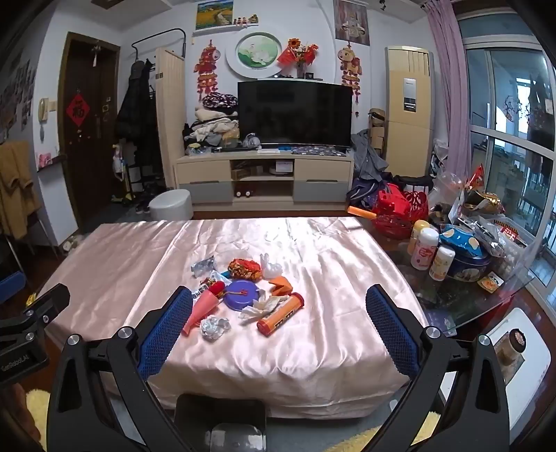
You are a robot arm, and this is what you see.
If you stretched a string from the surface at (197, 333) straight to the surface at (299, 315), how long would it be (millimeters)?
189

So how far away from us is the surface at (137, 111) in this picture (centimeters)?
156.4

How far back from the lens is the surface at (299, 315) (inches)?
14.7

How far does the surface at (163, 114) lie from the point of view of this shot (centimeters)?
133.5

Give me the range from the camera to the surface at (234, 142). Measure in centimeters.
181.7

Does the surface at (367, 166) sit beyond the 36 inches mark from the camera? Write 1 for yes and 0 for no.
1

